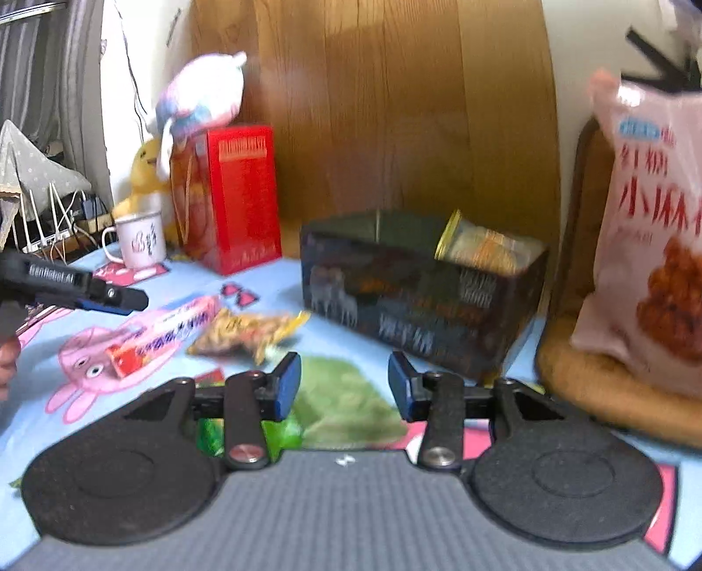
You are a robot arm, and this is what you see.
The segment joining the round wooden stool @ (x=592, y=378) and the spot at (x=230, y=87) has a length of 55.2 centimetres.
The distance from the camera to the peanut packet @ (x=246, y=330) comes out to 24.6 centimetres.
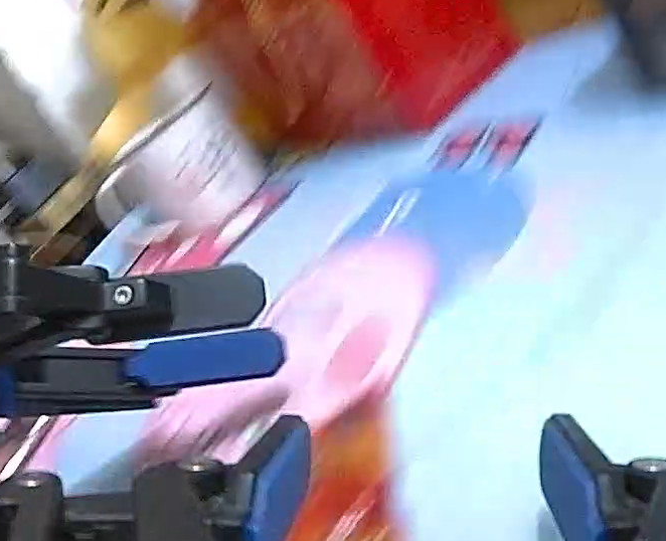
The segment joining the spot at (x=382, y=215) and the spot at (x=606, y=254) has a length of 15.8 centimetres.
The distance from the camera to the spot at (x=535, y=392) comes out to 20.7 centimetres.
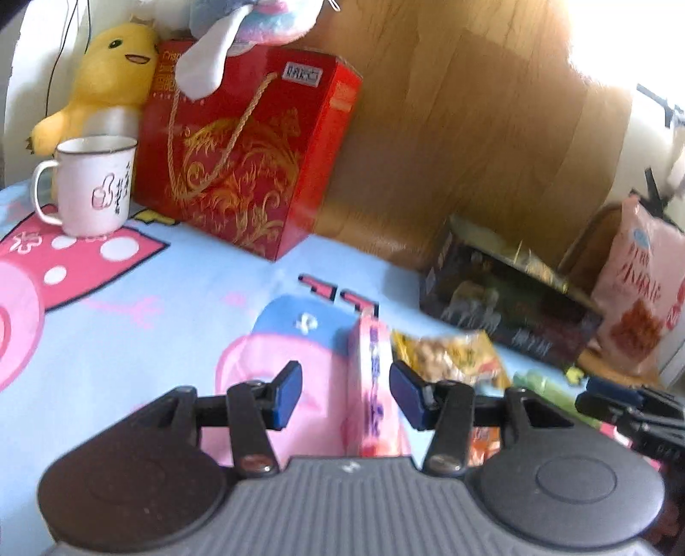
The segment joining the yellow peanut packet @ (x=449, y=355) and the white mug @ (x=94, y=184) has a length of 33.3 centimetres.
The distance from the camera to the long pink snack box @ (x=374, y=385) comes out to 18.0 centimetres.
